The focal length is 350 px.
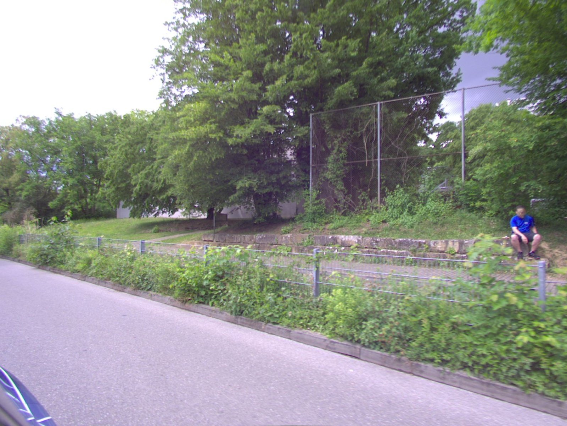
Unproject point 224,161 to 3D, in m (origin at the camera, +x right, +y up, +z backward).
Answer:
(-2.65, 2.27, -16.14)

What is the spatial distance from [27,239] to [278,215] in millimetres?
10169

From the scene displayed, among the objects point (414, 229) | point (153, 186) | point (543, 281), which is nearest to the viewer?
point (543, 281)

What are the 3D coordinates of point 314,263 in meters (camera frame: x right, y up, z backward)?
(0.99, -1.54, -11.07)

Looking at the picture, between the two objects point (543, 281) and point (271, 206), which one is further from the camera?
point (271, 206)

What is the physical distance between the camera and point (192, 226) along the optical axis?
29.4 meters

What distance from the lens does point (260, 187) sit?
1503 centimetres

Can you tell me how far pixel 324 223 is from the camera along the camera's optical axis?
1357 cm

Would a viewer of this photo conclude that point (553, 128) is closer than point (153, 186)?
Yes

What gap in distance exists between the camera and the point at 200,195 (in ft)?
51.2

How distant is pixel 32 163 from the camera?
44.7 meters

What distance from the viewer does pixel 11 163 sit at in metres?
47.7

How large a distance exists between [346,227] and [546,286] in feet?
22.4

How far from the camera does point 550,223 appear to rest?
9.38 metres

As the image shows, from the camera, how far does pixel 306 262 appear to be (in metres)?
11.4

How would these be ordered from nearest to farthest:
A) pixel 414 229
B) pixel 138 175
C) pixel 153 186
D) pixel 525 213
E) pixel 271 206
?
1. pixel 525 213
2. pixel 414 229
3. pixel 271 206
4. pixel 153 186
5. pixel 138 175

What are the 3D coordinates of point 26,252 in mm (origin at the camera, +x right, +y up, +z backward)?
(-9552, -1432, -13529)

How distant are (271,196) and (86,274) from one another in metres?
8.82

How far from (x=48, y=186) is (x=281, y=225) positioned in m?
46.2

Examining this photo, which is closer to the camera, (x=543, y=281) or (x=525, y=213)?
(x=543, y=281)

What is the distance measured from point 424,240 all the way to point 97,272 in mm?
8635

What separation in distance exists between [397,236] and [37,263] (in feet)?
39.0

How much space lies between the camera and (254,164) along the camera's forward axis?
1623cm
